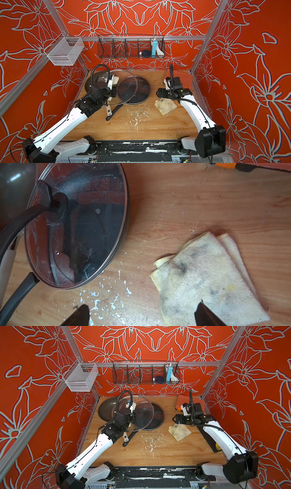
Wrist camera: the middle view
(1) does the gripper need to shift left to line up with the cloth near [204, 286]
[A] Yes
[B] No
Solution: [B] No
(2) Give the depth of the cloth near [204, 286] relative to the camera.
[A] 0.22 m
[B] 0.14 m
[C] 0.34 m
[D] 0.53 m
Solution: [A] 0.22 m
